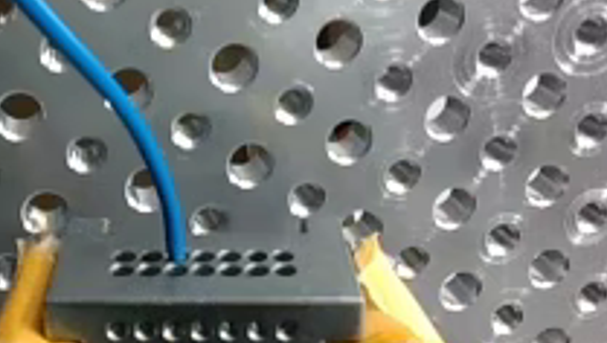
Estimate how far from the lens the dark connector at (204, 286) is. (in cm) It's about 12.1 centimetres away.
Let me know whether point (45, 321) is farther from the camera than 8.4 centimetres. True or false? true
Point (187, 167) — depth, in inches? Around 6.5 inches.
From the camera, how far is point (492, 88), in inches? It's 7.0 inches away.
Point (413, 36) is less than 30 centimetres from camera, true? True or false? true
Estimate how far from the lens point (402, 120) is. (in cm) Roughly 17.4 centimetres from the viewpoint.
